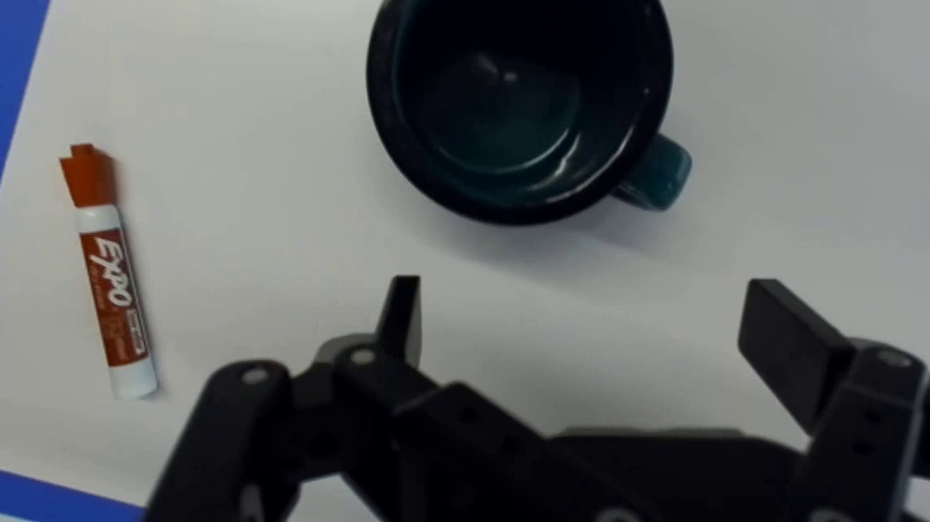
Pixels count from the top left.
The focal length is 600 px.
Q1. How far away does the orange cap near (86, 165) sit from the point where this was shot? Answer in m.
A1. Approximately 0.269 m.

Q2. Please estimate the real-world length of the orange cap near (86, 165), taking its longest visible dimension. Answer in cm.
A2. Best guess, 2.8 cm.

